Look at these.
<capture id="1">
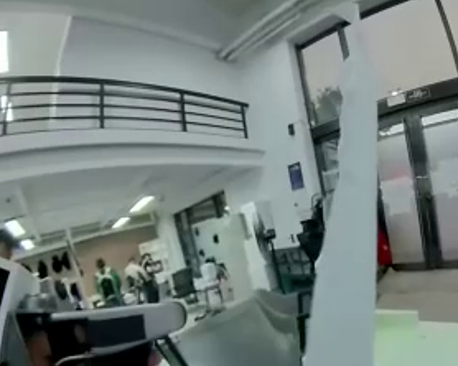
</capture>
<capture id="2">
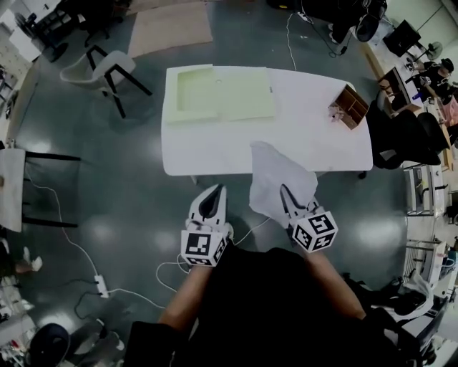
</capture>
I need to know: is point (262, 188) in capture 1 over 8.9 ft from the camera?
Yes
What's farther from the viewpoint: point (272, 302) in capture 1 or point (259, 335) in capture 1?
Point (259, 335) in capture 1
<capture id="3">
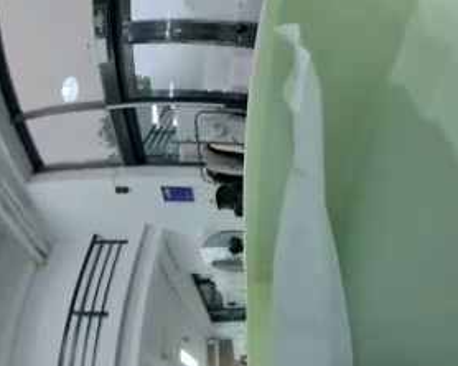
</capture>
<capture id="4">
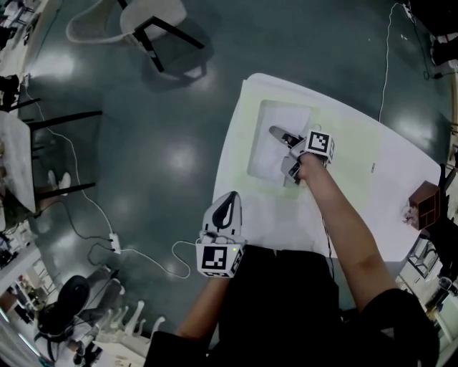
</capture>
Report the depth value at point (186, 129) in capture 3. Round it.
~12 ft
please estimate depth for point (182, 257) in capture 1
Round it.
~25 ft
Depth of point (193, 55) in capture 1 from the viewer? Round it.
~17 ft
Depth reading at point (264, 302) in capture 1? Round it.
~5 ft
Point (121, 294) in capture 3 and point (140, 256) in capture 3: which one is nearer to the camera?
Point (121, 294) in capture 3
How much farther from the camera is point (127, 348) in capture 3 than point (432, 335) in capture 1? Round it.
8 ft
